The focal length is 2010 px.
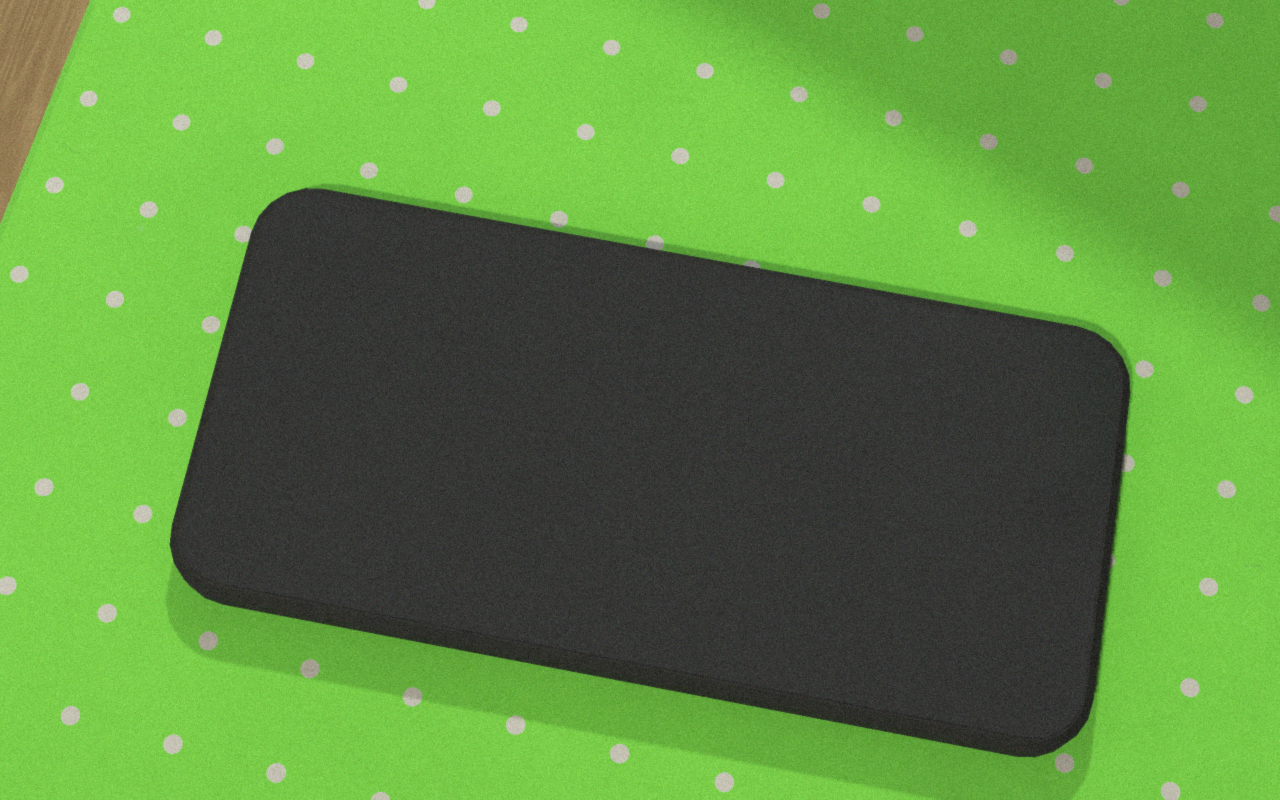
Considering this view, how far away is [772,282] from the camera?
12.73 inches

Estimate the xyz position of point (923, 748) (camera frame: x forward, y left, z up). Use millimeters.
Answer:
(309, -44, -54)

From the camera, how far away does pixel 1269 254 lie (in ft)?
1.10

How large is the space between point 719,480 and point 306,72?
0.10 m

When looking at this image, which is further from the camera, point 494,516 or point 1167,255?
point 1167,255

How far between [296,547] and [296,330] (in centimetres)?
3.5

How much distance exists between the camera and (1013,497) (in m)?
0.31

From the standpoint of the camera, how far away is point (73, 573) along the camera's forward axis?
12.41 inches

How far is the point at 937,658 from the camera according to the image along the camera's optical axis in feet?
1.00

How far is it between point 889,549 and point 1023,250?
0.196 feet

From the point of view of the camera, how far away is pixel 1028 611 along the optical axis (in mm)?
307

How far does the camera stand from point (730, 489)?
0.31m

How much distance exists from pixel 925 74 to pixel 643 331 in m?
0.07

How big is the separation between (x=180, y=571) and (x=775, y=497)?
0.303 ft

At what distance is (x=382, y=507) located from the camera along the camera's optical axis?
1.020 ft

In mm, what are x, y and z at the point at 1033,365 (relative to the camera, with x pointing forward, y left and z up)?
(320, -63, 5)

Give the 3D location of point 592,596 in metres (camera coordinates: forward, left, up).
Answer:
(0.307, 0.007, -0.030)

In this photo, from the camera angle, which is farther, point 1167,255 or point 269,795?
point 1167,255

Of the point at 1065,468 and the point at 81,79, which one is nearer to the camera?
the point at 1065,468

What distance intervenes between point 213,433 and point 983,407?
12.1cm

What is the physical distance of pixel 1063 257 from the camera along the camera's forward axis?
0.33m
